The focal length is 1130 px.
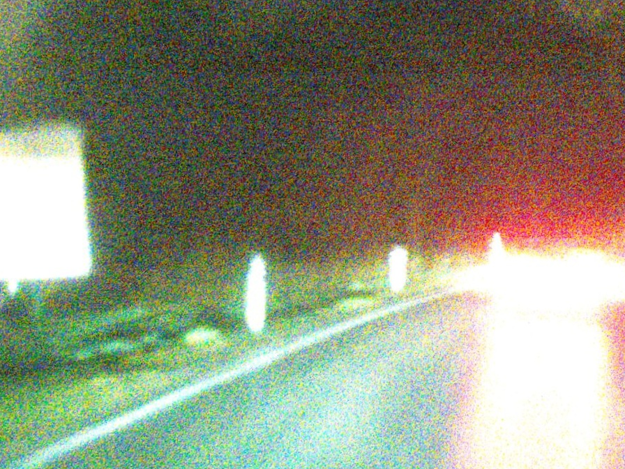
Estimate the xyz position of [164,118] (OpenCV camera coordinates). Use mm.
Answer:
(-5308, -4023, 41996)

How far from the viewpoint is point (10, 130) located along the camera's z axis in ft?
107

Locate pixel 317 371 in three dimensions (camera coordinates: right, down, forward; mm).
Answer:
(61, 1495, 12967)

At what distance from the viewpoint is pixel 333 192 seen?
35.5 metres

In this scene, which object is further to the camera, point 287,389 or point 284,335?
point 284,335

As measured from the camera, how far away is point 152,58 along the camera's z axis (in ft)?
135

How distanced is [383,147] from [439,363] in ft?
78.2

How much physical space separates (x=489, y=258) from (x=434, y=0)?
10975 millimetres

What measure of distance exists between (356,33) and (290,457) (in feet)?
115

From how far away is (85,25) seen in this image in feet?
35.6

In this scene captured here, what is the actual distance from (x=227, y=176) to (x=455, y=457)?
101 feet

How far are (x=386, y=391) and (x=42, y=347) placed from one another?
11744mm

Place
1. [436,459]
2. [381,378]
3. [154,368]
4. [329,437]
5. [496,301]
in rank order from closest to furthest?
[436,459]
[329,437]
[381,378]
[154,368]
[496,301]

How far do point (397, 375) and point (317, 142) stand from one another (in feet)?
85.0

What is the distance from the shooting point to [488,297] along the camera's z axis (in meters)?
19.4

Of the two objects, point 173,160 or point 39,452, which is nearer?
point 39,452

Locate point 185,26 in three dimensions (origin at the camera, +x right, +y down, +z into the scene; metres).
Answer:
(-4.59, -7.21, 42.11)

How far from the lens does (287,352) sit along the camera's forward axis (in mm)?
14830

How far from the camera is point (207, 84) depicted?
141ft

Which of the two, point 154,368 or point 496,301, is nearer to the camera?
point 154,368

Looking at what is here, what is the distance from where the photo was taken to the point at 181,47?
41.3 meters

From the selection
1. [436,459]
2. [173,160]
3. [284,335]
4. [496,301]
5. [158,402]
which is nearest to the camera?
[436,459]

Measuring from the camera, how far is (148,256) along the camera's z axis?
110ft
